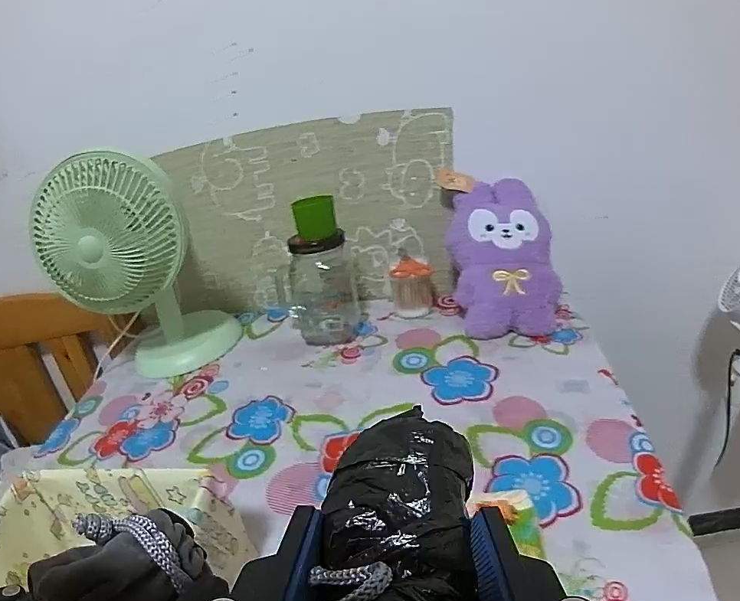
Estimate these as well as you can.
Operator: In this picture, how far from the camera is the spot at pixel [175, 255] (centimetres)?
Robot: 52.4 centimetres
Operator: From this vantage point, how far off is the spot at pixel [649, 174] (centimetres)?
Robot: 60.5 centimetres
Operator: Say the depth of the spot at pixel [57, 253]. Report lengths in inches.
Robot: 18.9 inches
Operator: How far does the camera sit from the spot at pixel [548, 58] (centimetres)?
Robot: 56.2 centimetres
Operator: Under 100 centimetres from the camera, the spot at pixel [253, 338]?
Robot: Yep
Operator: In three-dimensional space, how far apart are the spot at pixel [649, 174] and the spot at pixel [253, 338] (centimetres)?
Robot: 63.1 centimetres
